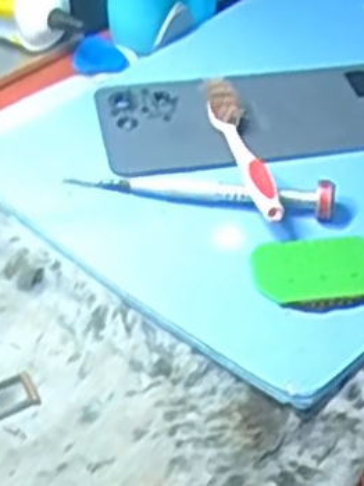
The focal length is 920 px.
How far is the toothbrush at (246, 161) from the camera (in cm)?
42.5
